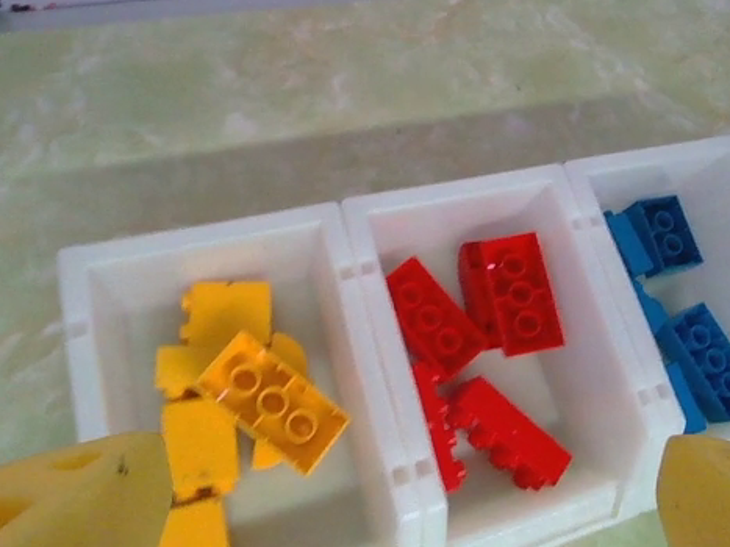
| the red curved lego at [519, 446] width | 2.8 cm |
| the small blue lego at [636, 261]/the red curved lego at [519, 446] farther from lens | the small blue lego |
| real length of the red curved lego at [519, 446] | 6.6 cm |
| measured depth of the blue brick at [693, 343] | 36.5 cm |
